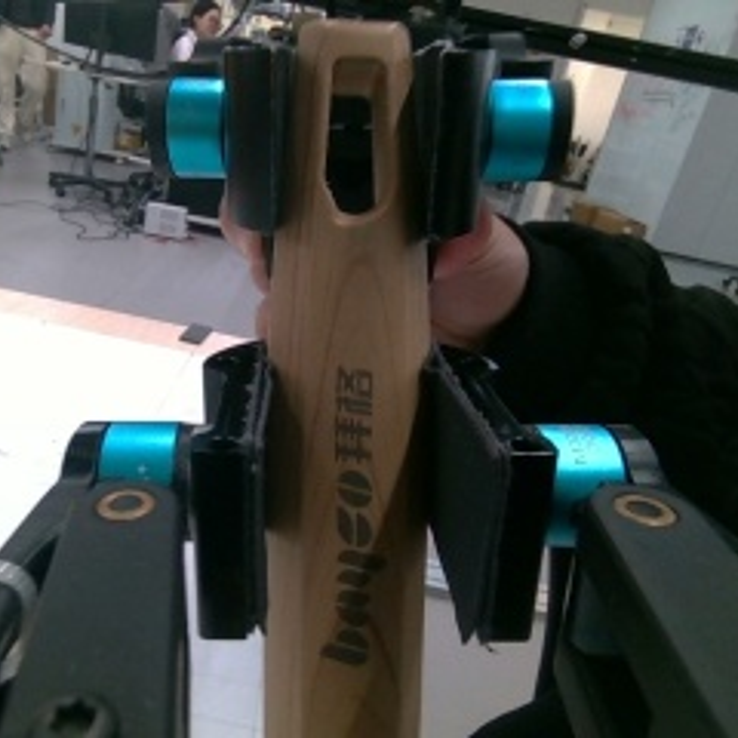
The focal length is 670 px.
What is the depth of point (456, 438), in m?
0.079
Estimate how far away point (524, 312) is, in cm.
23.4
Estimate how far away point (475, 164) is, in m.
0.082
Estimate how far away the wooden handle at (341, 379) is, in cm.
8.5
